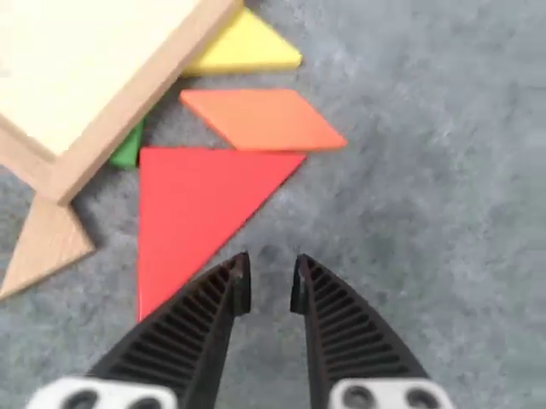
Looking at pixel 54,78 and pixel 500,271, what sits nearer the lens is pixel 54,78.
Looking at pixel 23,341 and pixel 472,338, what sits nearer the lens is pixel 23,341.
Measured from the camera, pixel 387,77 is 0.194 meters away.
